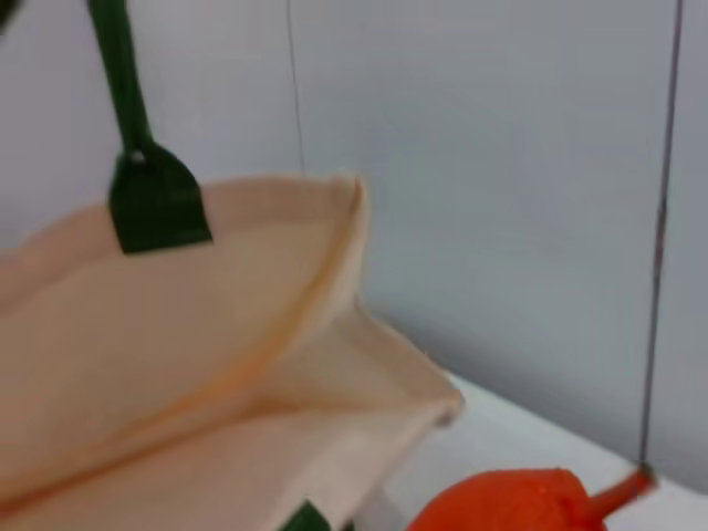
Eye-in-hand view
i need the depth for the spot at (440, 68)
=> 47.5 cm, roughly.
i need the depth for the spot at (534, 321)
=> 47.6 cm, roughly.
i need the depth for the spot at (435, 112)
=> 49.0 cm, roughly.
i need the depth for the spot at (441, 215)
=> 51.4 cm, roughly.
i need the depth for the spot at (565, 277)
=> 44.6 cm, roughly.
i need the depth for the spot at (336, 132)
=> 58.1 cm, roughly.
